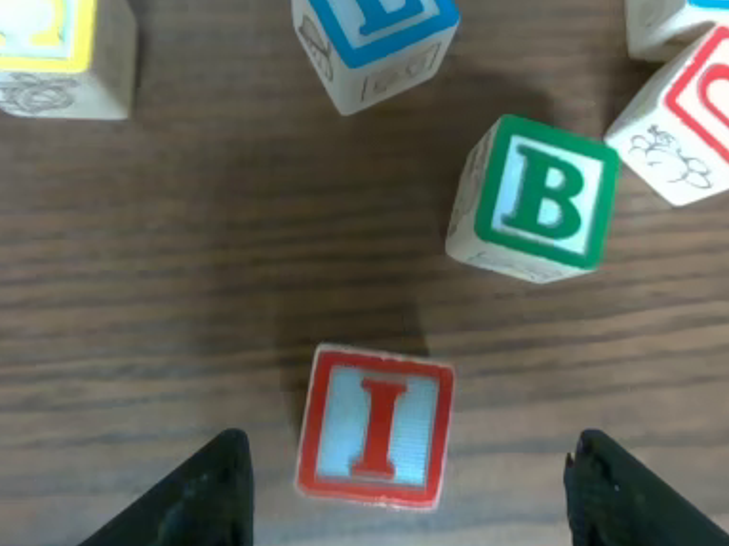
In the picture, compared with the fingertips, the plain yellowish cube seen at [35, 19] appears higher.
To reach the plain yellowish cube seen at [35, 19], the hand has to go left.
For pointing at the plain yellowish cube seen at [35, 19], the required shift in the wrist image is up.
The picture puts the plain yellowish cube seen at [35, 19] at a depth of 5 inches.
